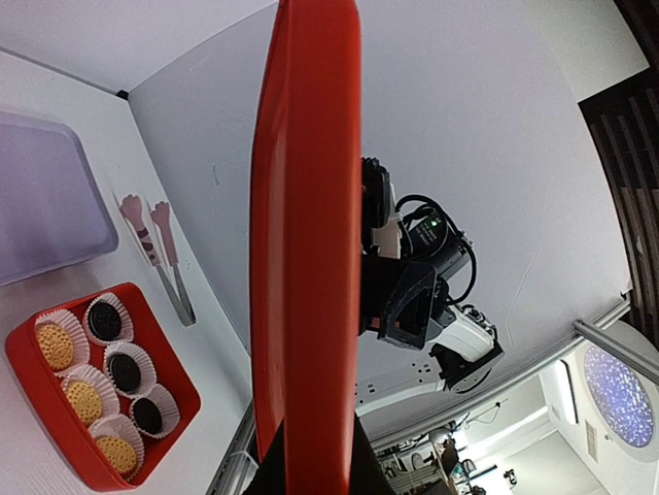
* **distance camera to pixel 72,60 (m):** 0.482
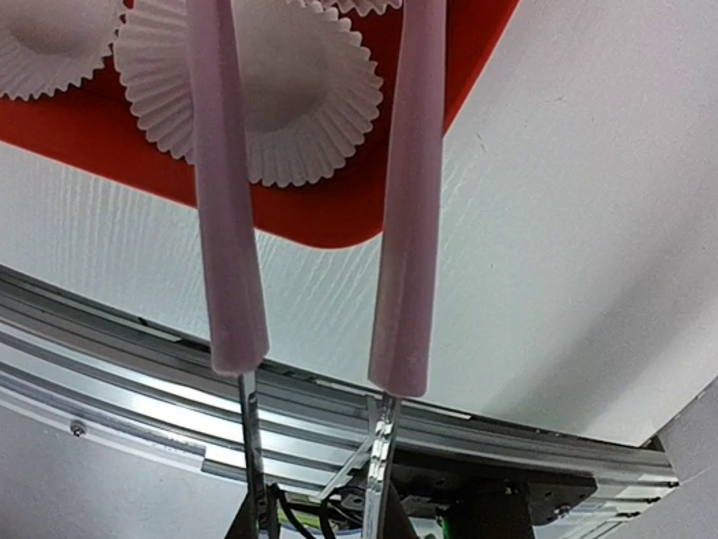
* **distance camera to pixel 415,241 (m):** 0.063
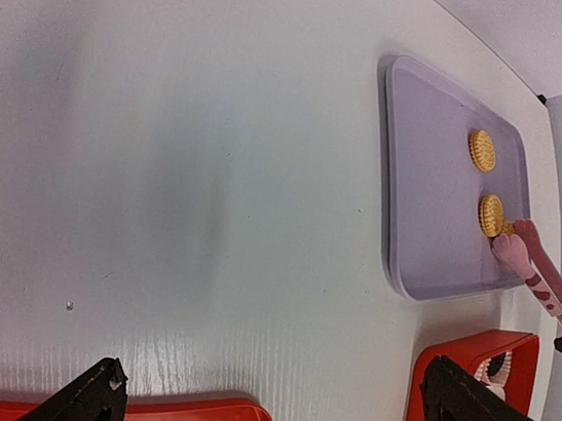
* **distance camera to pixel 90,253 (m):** 0.161
